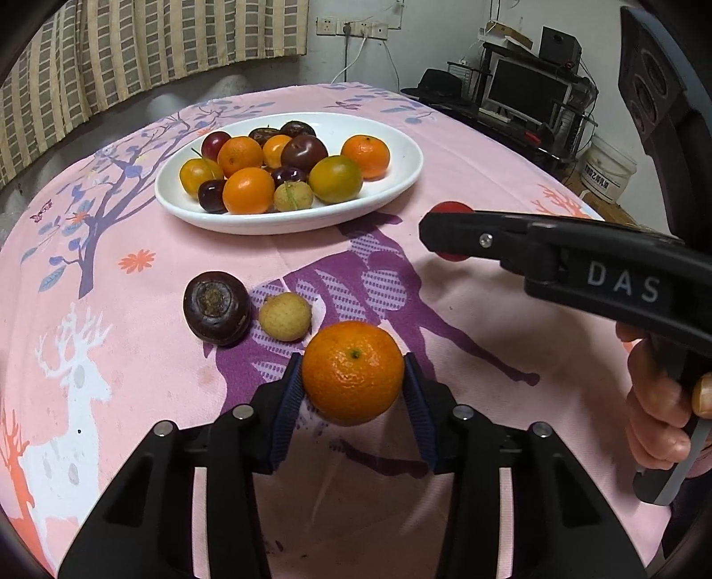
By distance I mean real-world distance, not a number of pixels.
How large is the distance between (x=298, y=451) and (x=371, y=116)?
1.512 feet

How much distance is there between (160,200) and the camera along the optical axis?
16.0 centimetres

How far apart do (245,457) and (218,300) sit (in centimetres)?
8.5

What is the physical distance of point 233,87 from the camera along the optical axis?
0.739 meters

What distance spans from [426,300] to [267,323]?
93mm

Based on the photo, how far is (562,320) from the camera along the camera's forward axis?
0.152 meters

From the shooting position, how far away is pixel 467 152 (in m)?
0.304

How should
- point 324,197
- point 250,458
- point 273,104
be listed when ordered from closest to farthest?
point 250,458
point 324,197
point 273,104

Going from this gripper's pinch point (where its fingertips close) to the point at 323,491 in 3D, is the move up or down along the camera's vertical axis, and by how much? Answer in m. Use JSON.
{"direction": "down", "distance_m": 0.050}

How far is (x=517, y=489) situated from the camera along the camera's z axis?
0.173 ft

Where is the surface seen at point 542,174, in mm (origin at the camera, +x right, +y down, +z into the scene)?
(271, -169, 294)

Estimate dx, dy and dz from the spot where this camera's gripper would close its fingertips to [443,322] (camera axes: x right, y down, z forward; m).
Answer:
(0.054, -0.018, 0.022)

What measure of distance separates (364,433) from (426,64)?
1.538m

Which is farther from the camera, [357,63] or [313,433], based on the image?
[357,63]

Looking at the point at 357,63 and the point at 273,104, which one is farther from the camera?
the point at 357,63

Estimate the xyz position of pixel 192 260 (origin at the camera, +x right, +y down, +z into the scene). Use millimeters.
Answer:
(-112, -23, 169)

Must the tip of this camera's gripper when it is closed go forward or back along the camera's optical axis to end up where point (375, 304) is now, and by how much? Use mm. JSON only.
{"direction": "forward", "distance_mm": 26}

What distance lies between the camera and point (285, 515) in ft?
0.280

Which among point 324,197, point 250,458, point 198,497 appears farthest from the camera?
point 324,197

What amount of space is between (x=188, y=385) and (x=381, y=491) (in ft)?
0.352

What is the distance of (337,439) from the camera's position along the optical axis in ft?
0.362

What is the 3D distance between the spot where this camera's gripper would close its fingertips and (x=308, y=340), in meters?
0.027

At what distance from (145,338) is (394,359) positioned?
144mm

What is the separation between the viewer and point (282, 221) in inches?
5.94

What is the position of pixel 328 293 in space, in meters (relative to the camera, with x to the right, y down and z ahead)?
(-0.013, 0.000, 0.157)

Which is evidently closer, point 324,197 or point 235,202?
point 235,202

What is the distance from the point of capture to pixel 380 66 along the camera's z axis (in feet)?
3.047
